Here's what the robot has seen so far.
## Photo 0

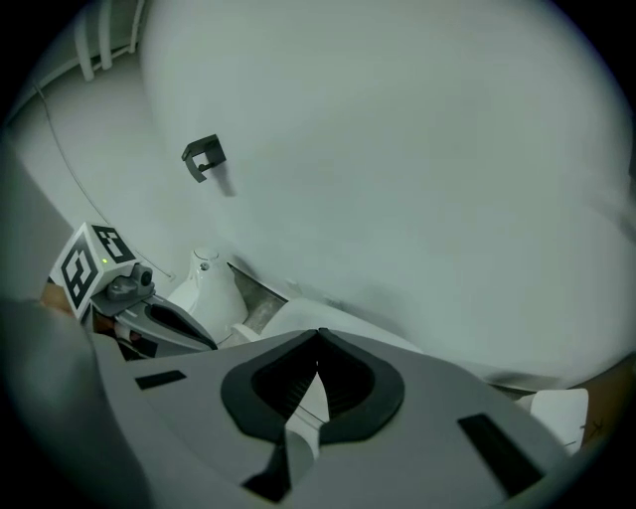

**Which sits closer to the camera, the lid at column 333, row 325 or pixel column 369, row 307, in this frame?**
the lid at column 333, row 325

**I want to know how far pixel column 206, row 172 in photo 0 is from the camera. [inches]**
22.2 in

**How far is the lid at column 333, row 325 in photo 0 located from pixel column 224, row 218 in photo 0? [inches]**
33.1 in

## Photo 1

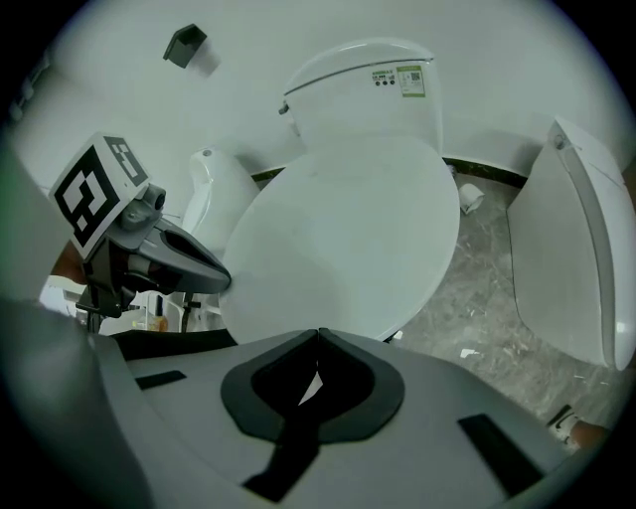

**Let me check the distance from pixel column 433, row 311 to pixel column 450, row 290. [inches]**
4.5 in

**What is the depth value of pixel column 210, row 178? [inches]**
27.2 in

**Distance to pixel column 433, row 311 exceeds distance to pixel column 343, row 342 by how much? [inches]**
16.5 in

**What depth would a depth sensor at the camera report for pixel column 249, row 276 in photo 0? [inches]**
50.9 in

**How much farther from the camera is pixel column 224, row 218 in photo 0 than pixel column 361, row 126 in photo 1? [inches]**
18.8 in

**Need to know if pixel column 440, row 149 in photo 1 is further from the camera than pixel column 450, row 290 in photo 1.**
nope

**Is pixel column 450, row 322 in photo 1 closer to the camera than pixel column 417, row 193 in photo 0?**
nope

